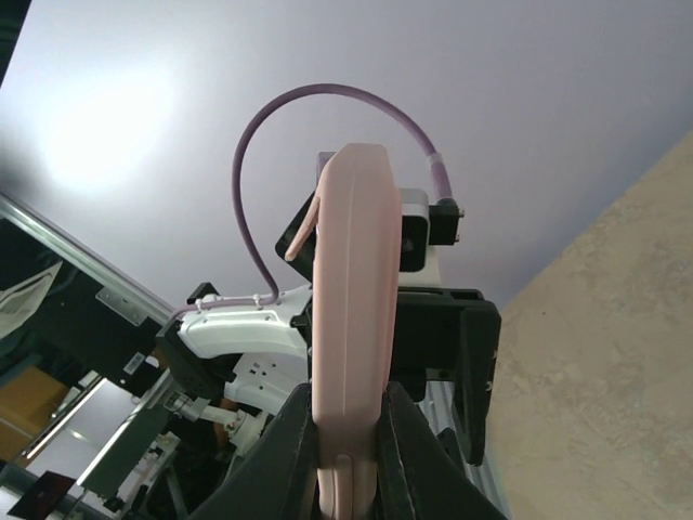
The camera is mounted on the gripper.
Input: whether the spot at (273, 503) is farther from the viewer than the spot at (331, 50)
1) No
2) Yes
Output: 1
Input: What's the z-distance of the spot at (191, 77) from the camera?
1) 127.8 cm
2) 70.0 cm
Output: 2
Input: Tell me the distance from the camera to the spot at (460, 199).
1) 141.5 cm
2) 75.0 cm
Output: 2
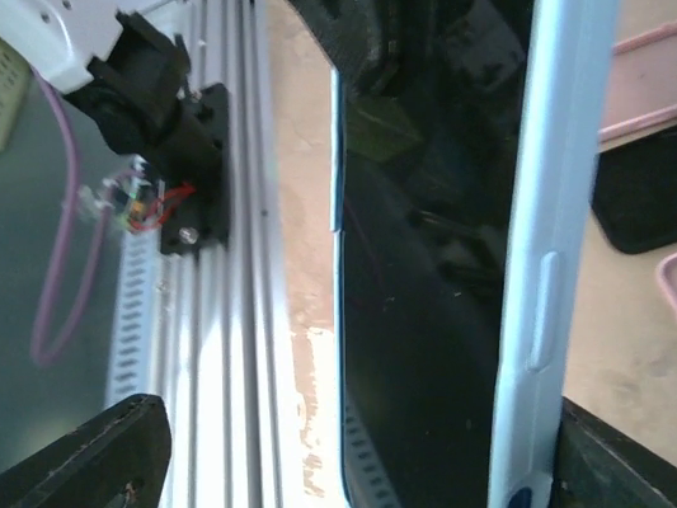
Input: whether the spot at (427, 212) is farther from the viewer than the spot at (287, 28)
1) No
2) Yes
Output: 1
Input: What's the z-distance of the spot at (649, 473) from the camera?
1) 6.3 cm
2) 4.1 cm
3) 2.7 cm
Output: 1
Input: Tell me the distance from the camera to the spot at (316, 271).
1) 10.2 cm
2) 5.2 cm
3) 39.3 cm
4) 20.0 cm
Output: 3
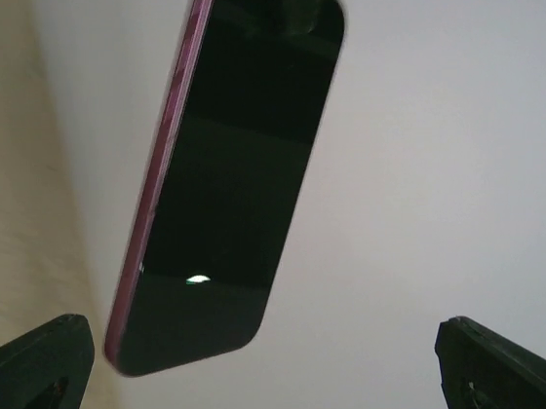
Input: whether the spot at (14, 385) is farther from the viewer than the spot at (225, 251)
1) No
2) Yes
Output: 1
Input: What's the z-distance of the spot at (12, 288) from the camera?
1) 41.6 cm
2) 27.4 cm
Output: 1
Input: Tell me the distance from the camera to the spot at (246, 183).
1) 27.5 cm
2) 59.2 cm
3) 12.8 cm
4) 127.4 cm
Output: 3
